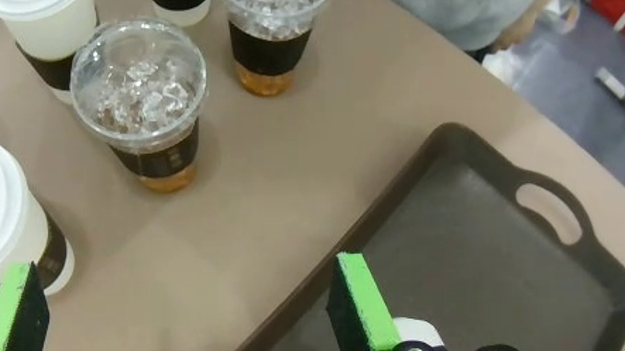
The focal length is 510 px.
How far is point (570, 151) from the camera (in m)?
0.475
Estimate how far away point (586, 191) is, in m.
0.454
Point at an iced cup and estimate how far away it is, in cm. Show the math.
Location: (138, 75)
Edges: (73, 95), (199, 112)
Size in the image = √((199 - 73)² + (112 - 95)²) = 127 px
Physical size ≈ 8.2 cm
Depth = focal length · physical size / size in the image = 510 · 8.2 / 127 = 32.9 cm
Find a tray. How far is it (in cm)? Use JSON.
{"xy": [462, 258], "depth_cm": 41.9}
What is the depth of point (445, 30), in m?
0.618
